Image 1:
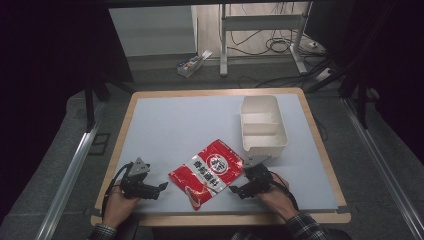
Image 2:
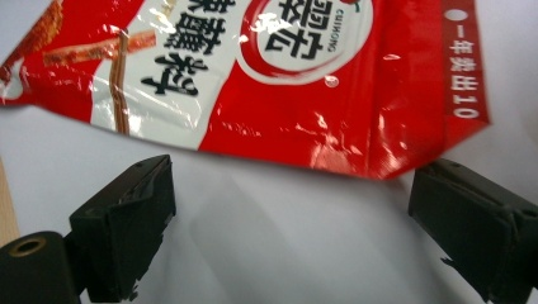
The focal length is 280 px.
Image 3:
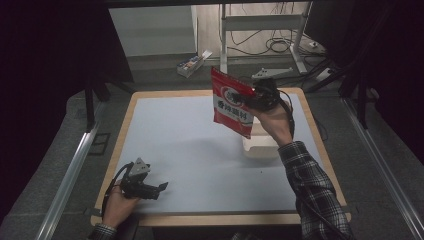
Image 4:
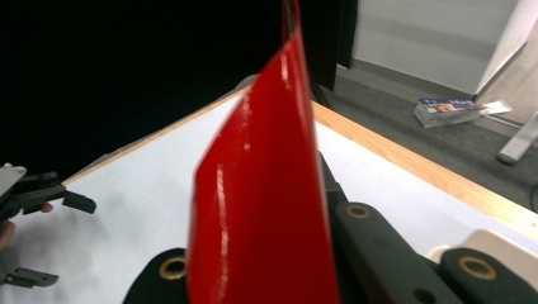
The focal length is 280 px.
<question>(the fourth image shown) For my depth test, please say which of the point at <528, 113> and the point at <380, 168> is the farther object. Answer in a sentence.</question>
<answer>Of the two, the point at <528, 113> and the point at <380, 168>, the farther is the point at <528, 113>.</answer>
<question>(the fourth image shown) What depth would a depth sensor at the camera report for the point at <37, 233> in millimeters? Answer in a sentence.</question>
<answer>The estimated depth of the point at <37, 233> from the camera is 393 millimeters.</answer>
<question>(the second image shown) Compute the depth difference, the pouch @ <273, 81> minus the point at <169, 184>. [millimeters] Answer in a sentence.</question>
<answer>The range offset of the pouch @ <273, 81> beyond the point at <169, 184> is 39 millimeters.</answer>
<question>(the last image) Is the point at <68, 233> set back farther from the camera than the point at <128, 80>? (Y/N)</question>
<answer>N</answer>
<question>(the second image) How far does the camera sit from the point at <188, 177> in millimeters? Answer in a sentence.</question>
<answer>The range from the camera to the point at <188, 177> is 118 millimeters.</answer>
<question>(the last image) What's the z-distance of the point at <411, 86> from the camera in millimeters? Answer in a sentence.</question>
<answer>Measured from the camera, the point at <411, 86> is 1513 millimeters away.</answer>
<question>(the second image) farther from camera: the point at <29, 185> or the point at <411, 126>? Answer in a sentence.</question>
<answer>Of the point at <29, 185> and the point at <411, 126>, the more remote from the camera is the point at <29, 185>.</answer>
